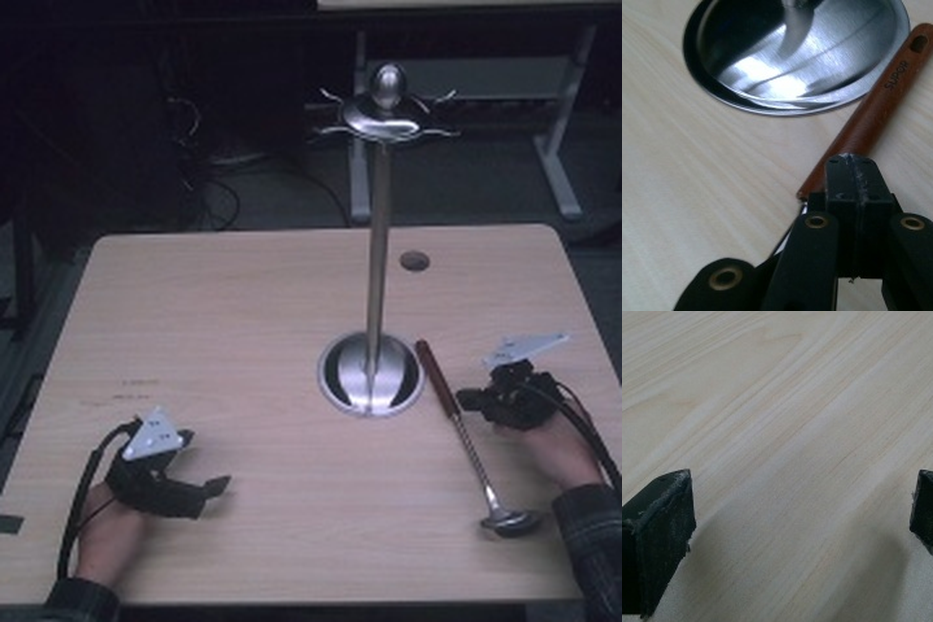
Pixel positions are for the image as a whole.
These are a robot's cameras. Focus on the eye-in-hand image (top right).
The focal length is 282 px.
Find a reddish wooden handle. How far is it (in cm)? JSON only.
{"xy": [883, 97], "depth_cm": 14.0}
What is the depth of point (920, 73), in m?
0.160
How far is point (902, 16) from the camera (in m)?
0.176
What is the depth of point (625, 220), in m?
0.132
